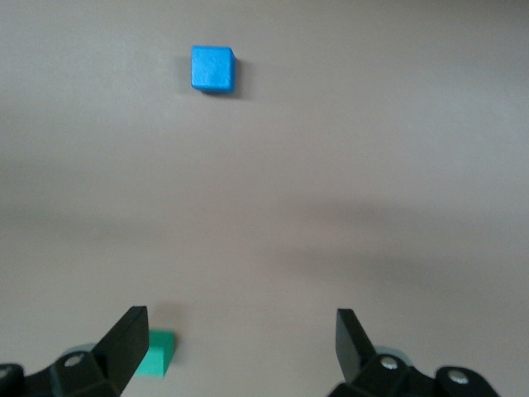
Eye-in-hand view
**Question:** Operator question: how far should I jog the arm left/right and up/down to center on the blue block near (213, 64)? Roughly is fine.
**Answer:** 5 cm left and 20 cm up

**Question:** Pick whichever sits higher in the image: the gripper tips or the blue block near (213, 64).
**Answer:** the blue block near (213, 64)

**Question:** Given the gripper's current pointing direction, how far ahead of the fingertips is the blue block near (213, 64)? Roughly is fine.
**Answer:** about 25 cm

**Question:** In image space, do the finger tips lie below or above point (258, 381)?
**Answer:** above

